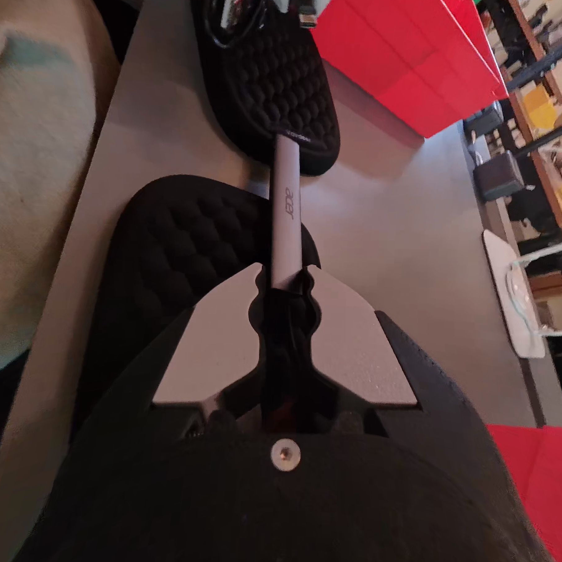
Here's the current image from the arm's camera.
| more remote of the spot at <79, 409> and the hub at <287, 208> | the hub at <287, 208> |
| farther from viewpoint the spot at <101, 208> vs the spot at <192, 485> | the spot at <101, 208> |
| the spot at <279, 213> observed depth | 6.2 inches |
| camera-to-spot at <135, 204> distance | 4.9 inches |
